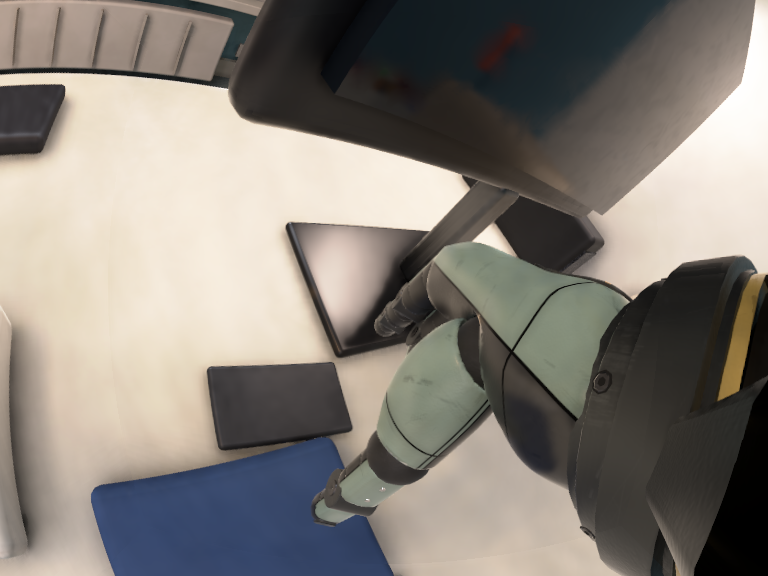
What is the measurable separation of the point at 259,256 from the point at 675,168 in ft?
3.090

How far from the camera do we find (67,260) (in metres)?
0.255

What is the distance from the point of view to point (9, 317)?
7.44 inches

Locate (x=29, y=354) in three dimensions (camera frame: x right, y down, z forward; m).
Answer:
(-0.309, 0.058, 0.191)

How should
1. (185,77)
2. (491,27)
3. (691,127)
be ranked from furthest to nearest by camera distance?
1. (185,77)
2. (691,127)
3. (491,27)

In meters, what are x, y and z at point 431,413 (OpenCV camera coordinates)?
(0.013, 0.033, 0.088)

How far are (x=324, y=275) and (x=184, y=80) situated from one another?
2.228 m

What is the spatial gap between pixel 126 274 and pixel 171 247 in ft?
0.210

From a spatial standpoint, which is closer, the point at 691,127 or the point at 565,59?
the point at 565,59

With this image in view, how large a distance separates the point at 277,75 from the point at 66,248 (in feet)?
0.985

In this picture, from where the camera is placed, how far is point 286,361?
0.352 m

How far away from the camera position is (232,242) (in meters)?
0.397

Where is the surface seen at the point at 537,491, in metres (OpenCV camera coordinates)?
(0.232, 0.308, 0.435)

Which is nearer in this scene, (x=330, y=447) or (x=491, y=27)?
(x=491, y=27)

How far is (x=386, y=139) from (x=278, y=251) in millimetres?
243

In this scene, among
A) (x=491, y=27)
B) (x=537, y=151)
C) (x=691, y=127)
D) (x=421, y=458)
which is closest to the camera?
(x=421, y=458)

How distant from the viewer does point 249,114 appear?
17.7 centimetres

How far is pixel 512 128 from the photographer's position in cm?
24.4

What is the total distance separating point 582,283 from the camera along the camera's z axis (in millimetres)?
71

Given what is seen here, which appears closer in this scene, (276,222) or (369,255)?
(276,222)

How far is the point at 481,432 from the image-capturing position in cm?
44.6

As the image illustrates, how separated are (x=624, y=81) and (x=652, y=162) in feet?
1.028

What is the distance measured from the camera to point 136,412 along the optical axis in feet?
0.767
